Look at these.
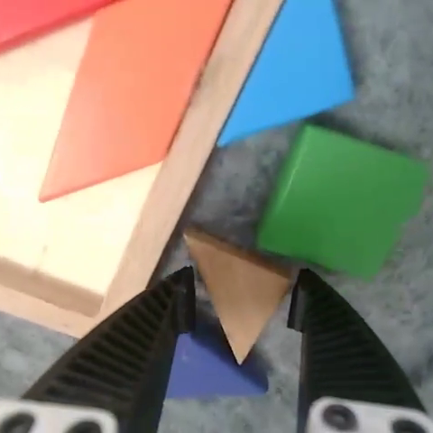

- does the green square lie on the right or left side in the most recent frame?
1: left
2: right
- 2: right
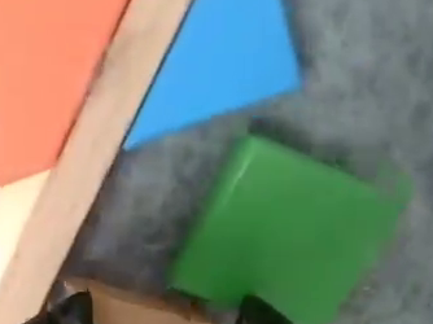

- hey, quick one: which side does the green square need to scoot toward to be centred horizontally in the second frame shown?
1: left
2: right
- 1: left
